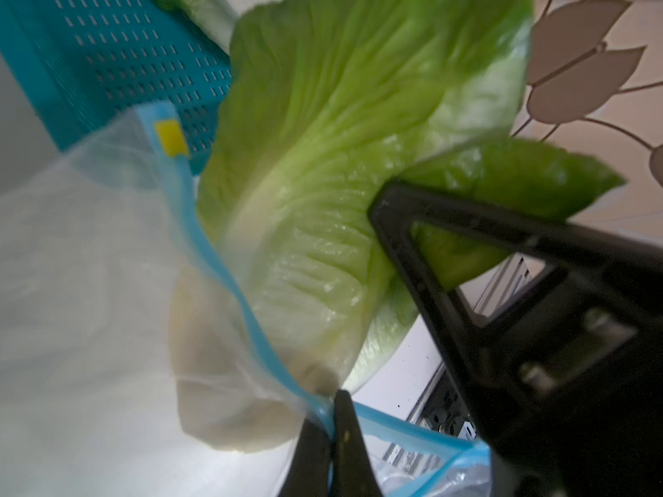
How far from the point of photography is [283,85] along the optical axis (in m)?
0.087

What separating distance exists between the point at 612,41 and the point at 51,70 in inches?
24.29

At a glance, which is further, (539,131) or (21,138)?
(539,131)

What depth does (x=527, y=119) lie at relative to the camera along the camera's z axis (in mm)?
486

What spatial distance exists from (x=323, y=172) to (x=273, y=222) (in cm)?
2.2

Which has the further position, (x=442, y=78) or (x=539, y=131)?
(x=539, y=131)

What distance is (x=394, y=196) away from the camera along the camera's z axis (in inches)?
3.41

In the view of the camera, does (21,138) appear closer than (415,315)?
No

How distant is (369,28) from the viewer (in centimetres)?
7.8

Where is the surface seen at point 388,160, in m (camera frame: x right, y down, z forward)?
(0.018, -0.026, 0.086)

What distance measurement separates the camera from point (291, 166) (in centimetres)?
8.7

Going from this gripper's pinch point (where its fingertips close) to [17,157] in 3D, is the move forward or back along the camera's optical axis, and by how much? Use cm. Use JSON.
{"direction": "forward", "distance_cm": 11.3}

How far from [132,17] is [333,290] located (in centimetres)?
33.2

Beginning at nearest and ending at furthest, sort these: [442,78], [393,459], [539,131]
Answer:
[442,78] < [393,459] < [539,131]

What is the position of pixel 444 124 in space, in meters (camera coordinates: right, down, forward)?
(0.033, -0.034, 0.081)

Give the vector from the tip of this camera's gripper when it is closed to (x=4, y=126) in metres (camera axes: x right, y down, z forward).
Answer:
(-0.245, -0.136, 0.111)

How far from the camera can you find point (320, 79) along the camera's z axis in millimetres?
83

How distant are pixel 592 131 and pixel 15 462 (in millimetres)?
742

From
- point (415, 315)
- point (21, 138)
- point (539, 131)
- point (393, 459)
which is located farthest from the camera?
point (539, 131)

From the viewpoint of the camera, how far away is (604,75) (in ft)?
1.310

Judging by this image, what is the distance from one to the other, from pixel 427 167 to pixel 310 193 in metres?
0.037

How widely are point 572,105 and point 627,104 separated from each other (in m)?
0.063

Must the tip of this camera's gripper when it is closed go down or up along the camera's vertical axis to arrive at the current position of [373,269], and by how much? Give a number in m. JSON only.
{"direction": "up", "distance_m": 0.043}

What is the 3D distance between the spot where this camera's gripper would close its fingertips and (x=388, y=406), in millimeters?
309

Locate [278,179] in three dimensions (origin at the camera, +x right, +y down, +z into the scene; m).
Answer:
(-0.017, -0.020, 0.087)

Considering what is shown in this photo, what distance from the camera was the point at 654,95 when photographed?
378mm

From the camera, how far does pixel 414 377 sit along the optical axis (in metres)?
0.390
